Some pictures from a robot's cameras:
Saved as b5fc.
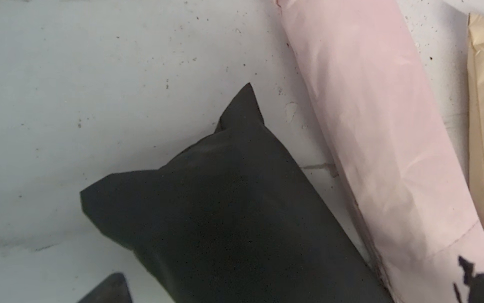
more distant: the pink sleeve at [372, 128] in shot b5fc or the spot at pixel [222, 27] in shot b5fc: the spot at pixel [222, 27] in shot b5fc
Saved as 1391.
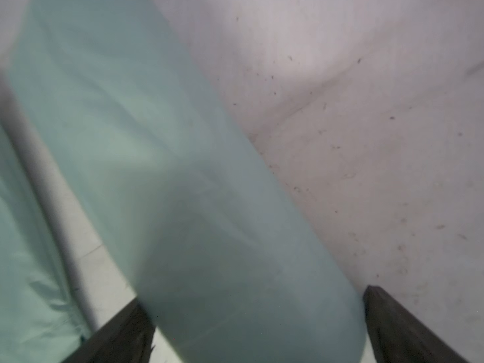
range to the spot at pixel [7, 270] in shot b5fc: 6 in
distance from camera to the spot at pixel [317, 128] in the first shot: 7 in
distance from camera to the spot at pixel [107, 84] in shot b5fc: 6 in
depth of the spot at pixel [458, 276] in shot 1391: 4 in
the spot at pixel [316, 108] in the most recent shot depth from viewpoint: 4 in
